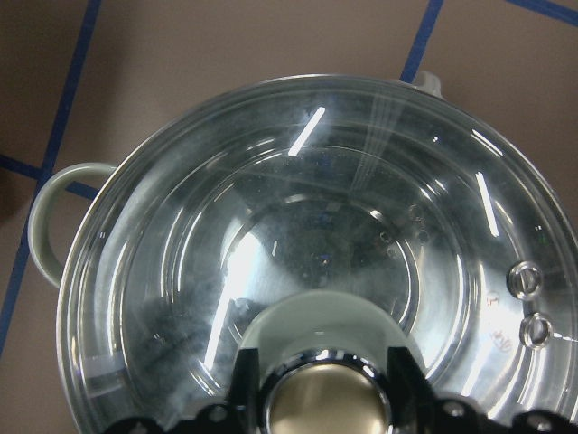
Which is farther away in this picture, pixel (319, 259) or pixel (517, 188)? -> Pixel (319, 259)
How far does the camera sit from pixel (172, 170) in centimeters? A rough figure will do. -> 20cm
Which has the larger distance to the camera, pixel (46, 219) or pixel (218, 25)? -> Pixel (218, 25)
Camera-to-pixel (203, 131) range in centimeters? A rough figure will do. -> 20cm
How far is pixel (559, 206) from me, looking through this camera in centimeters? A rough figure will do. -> 19cm
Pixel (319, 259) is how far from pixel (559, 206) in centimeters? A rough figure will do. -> 15cm
